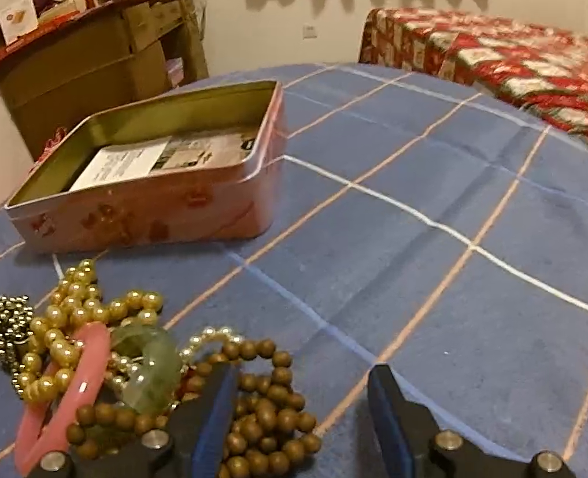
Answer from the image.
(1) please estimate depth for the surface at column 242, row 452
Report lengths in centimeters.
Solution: about 9.8cm
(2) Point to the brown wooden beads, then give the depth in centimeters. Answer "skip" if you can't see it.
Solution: column 270, row 430, 10.3cm
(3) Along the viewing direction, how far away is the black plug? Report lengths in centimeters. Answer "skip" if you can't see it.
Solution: skip
